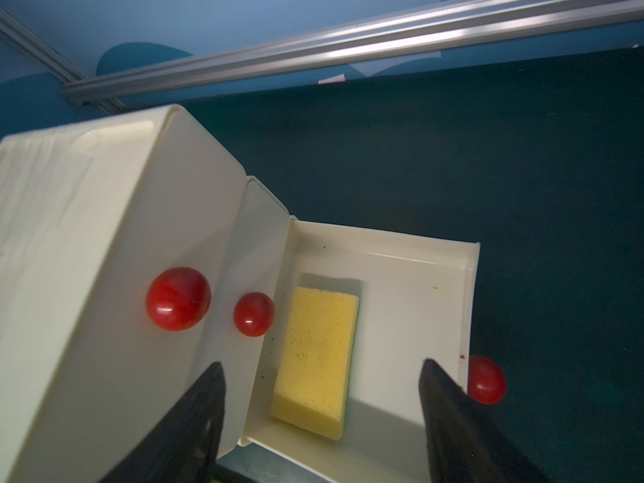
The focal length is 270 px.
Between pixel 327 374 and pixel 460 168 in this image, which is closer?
pixel 327 374

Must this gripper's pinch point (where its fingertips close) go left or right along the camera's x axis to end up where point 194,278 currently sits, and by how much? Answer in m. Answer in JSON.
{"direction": "left", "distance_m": 0.065}

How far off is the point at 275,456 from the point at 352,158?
329 millimetres

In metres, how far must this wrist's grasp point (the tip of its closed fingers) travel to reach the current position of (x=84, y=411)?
0.107

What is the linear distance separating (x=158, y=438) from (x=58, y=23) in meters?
0.775

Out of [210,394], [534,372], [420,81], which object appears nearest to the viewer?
[210,394]

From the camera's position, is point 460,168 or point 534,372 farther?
point 460,168

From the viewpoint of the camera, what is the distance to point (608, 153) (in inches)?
10.30

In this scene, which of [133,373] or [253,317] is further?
[253,317]

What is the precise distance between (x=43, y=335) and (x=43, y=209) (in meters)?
0.087

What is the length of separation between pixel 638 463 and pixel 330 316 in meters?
0.233

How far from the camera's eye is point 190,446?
79 mm

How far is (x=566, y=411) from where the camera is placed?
0.713 feet

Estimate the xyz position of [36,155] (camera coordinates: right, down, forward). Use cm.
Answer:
(-20.9, -5.8, 18.9)

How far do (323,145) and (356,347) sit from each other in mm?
258

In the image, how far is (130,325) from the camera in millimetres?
133

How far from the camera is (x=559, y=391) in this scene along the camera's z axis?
222mm

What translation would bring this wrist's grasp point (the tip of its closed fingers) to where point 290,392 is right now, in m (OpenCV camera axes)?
(-0.028, 0.087, 0.166)

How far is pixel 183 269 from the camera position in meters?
0.142

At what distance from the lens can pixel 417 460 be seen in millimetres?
239

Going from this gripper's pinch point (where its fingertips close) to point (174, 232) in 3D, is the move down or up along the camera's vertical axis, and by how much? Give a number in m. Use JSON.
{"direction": "up", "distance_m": 0.051}

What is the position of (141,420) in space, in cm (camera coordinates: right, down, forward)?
(-9.4, 8.6, 14.2)

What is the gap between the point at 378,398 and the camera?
0.861 feet

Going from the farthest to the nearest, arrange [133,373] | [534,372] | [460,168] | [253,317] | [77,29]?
1. [77,29]
2. [460,168]
3. [534,372]
4. [253,317]
5. [133,373]

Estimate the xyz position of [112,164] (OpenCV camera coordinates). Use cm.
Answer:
(-12.2, -4.2, 15.2)

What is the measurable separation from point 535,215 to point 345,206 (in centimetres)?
19.3

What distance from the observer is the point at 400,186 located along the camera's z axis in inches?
12.81
